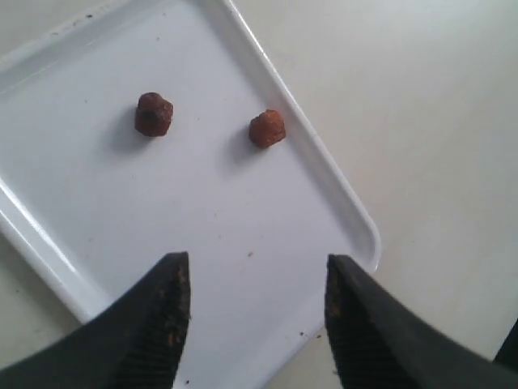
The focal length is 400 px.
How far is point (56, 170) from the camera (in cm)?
23.7
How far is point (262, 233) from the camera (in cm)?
28.3
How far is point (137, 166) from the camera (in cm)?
25.3
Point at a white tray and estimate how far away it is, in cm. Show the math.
Position in the image: (99, 198)
Edge pixels: (64, 34), (278, 367)
Size in pixels = √((278 - 64)² + (367 - 34)²) = 396 px
Actual size ≈ 25.9 cm
Distance = focal length × actual size / size in pixels = 400 × 25.9 / 396 = 26.2 cm
